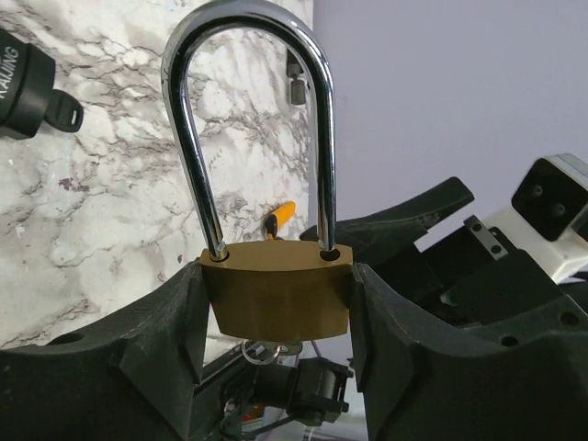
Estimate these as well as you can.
What is the depth value of the brass padlock located at 276,294?
Answer:
~0.129 m.
Next, the distance between pixel 167,377 and the tall silver shackle located at 187,138.
Answer:
~0.064 m.
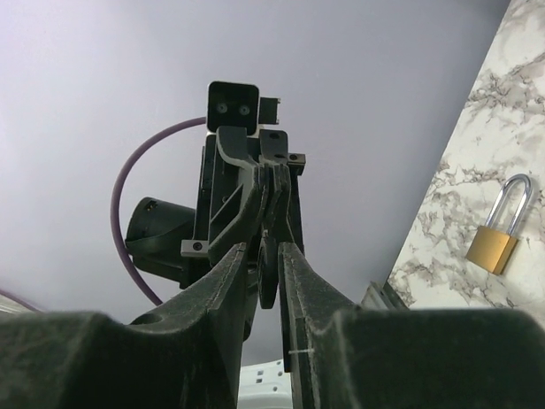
What is the depth value of the silver shackle located at 525,204?
Answer:
~0.373 m.
Next, the distance between the silver shackle located at 525,204 and pixel 381,51.
Answer:
~0.377 m.
